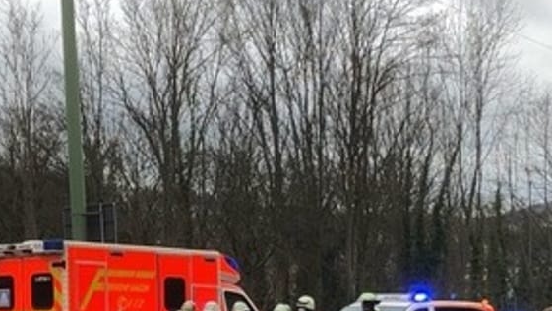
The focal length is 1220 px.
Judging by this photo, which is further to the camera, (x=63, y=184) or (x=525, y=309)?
(x=525, y=309)

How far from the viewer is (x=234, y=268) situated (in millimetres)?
24328

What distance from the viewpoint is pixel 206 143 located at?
43.2 m

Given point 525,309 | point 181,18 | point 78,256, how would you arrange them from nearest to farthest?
point 78,256 → point 181,18 → point 525,309

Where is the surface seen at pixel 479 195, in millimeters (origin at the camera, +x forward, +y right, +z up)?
(55852, 9333, -1829)

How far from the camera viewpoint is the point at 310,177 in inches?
1730

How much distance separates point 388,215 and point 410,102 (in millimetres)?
4381

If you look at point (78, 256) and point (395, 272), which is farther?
point (395, 272)

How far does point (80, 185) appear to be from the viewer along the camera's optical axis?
20423 mm

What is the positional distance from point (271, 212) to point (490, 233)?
17.3 metres

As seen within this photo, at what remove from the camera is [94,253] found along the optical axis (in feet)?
67.2

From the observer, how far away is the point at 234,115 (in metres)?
43.5

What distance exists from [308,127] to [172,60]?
563 centimetres

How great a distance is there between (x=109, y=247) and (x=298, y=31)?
23.6 m

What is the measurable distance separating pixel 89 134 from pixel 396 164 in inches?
472

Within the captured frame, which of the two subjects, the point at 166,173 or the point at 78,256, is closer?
the point at 78,256

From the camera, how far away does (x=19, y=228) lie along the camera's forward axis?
46667 millimetres

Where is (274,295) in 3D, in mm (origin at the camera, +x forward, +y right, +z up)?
(43634, -71, -5039)

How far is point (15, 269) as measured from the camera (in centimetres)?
2061

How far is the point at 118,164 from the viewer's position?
43.2m

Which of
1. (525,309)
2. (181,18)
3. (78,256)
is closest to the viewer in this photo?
(78,256)

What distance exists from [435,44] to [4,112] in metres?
16.6

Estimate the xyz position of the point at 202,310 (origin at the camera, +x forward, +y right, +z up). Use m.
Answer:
(22.00, -1.34, -2.81)
